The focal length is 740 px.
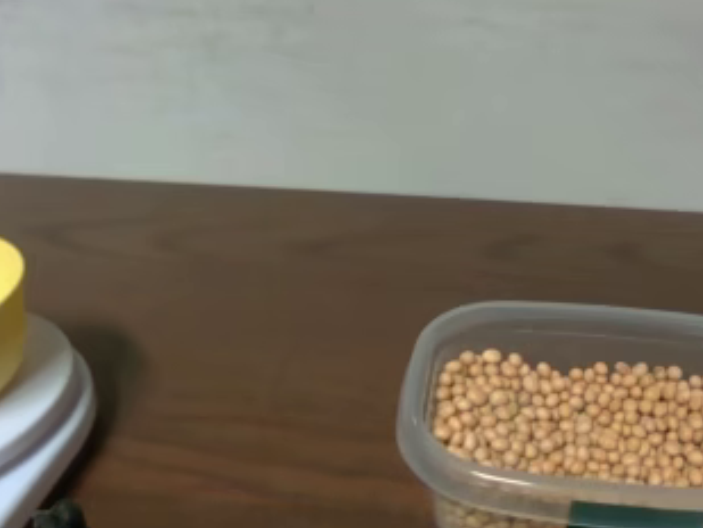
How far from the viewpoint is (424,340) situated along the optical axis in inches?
12.04

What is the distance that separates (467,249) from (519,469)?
0.955 ft

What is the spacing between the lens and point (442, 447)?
0.25 metres

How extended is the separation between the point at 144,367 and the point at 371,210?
0.796ft

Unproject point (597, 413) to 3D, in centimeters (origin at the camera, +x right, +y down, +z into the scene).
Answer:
(10.2, 6.1, 29.2)

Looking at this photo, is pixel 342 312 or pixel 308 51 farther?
pixel 308 51

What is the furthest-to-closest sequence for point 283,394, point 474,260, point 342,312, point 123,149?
point 123,149, point 474,260, point 342,312, point 283,394

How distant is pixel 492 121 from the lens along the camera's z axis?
1.919 feet

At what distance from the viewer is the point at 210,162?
645 millimetres

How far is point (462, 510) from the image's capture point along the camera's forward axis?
252mm

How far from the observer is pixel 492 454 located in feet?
0.89

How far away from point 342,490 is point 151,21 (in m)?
0.42

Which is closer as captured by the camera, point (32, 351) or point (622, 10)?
point (32, 351)

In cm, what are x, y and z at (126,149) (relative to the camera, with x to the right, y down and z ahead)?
(-18.3, -9.4, 65.2)

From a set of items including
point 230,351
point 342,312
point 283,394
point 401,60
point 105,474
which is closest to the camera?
point 105,474

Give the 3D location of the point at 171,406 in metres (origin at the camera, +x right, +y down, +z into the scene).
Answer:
(-0.091, 0.074, 0.391)

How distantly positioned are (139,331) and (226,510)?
165 mm

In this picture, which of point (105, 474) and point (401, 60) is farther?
point (401, 60)

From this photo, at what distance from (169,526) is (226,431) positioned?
6.3cm

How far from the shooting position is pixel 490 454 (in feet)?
0.89

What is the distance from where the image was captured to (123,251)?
0.55 metres

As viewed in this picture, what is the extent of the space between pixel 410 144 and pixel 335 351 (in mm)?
238

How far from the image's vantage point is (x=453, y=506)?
0.25 metres
